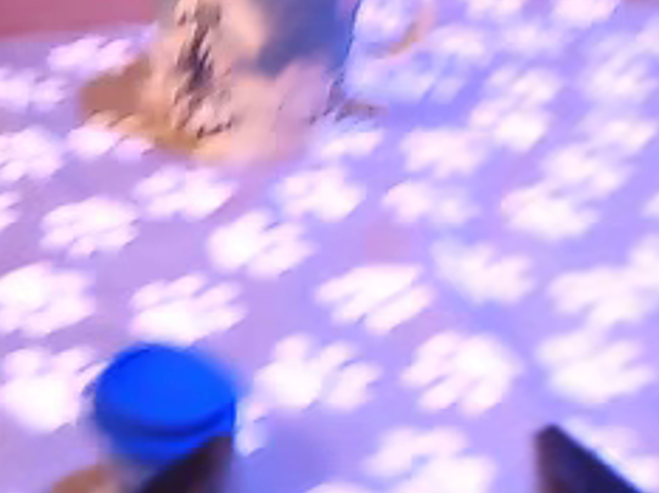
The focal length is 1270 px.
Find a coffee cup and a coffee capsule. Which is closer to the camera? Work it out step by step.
Coffee cup: at (257, 9), depth ~ 43.8 cm
Coffee capsule: at (167, 398), depth ~ 29.1 cm
Comparison: 29.1 < 43.8
Closer: coffee capsule
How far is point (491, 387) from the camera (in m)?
0.371
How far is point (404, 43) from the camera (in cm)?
57.8
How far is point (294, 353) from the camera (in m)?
0.375
